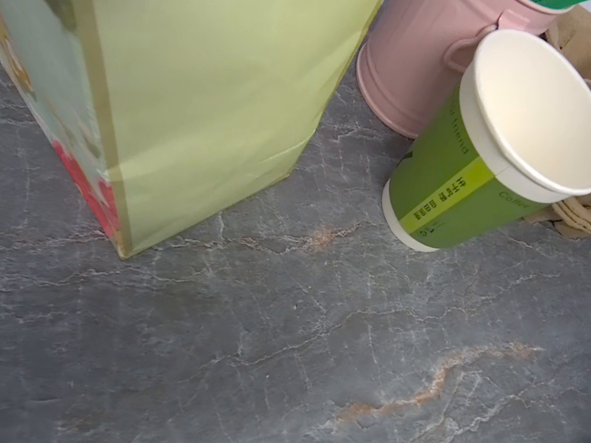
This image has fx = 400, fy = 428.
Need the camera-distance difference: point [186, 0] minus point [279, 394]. Roughly -106 mm.
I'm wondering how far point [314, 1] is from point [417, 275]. Roughly 185 mm.
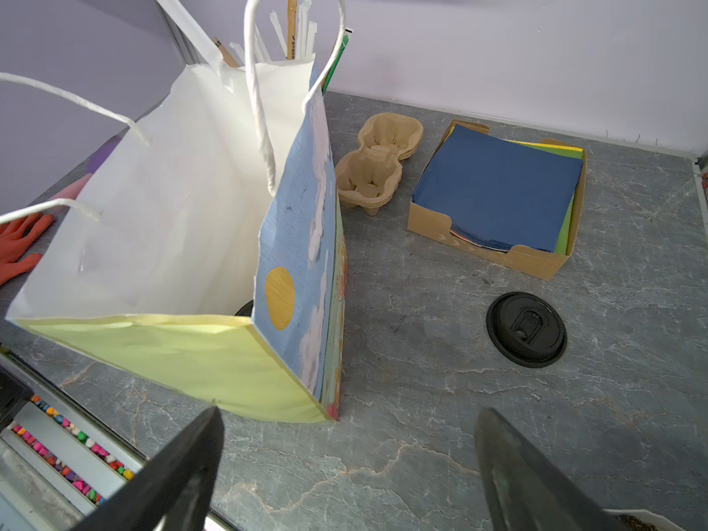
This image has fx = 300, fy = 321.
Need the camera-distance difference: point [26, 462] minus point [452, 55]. Roughly -233 mm.
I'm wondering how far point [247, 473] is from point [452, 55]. Roughly 714 mm.
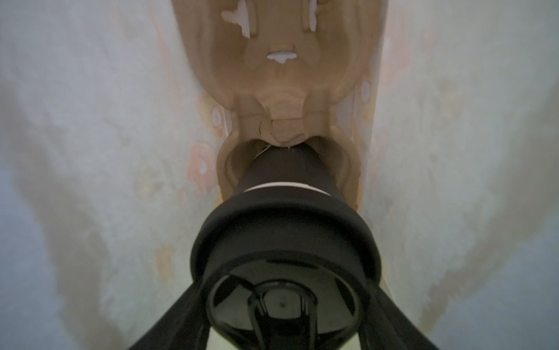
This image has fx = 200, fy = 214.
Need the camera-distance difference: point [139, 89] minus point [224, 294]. Roughly 93 mm.
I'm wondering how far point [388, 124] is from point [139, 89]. Roughly 212 mm.
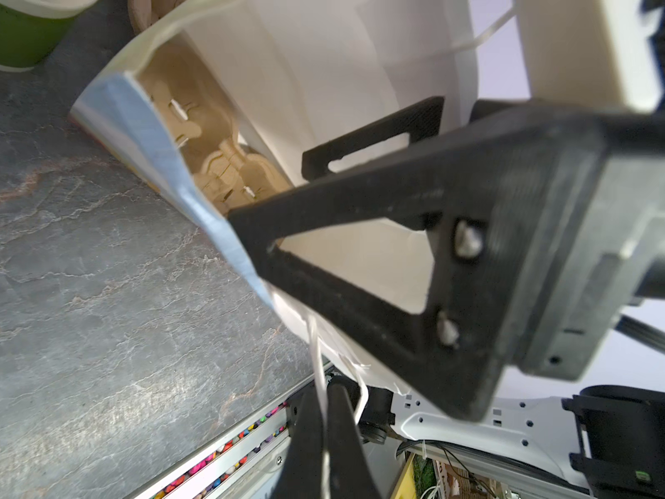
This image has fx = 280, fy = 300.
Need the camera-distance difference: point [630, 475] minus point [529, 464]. Roughly -62 mm.
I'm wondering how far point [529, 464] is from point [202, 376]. Roughly 363 mm.
